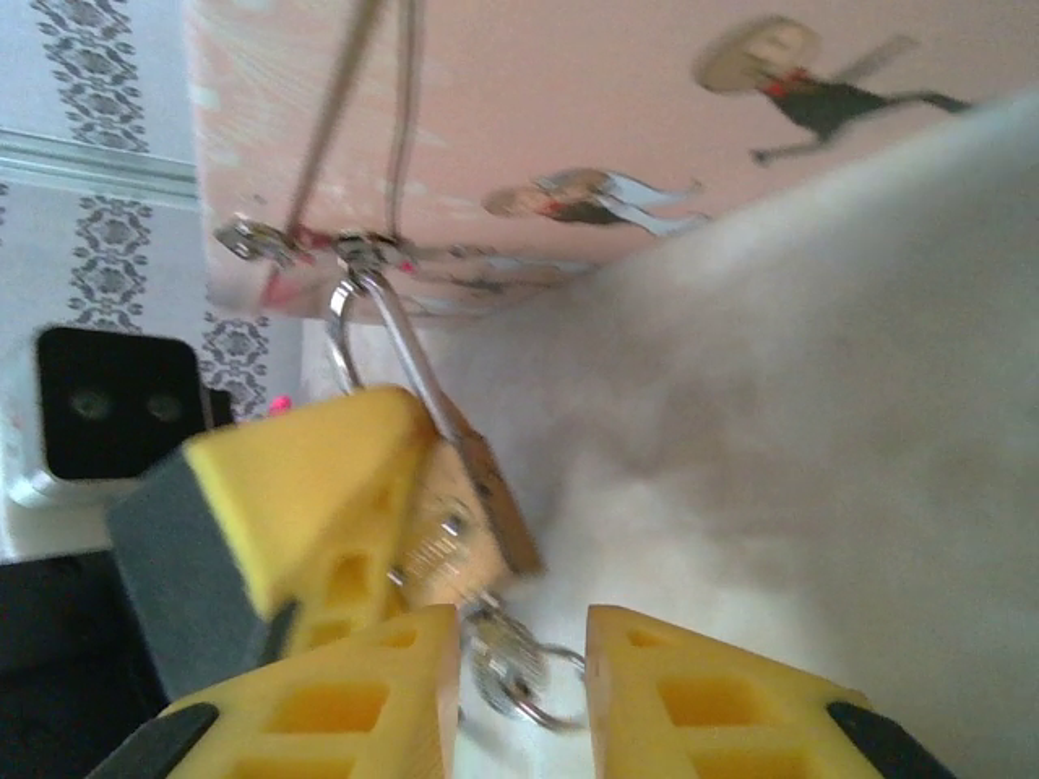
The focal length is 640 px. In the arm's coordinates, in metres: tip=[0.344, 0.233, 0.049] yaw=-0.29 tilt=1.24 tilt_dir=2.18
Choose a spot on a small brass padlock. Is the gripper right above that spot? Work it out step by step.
Small brass padlock: at (471, 495)
Going straight down, the gripper lands at: (728, 618)
Error right in the image ≈ -0.014 m
Error up in the image ≈ 0.021 m
Image right, in the arm's axes = (cos(yaw), sin(yaw)) = (cos(-0.29), sin(-0.29)) = (0.958, -0.286)
Image up, in the arm's axes = (-sin(yaw), cos(yaw)) = (0.286, 0.958)
Move = error right * image right + error up * image up = -0.014 * (0.958, -0.286) + 0.021 * (0.286, 0.958) = (-0.007, 0.024) m
Target = tip + move = (0.344, 0.233) + (-0.007, 0.024) = (0.337, 0.257) m
Length of the move = sqrt((-0.007)^2 + 0.024^2) = 0.025 m
Lined up (within 0.02 m)? 0.025 >= 0.02, so no
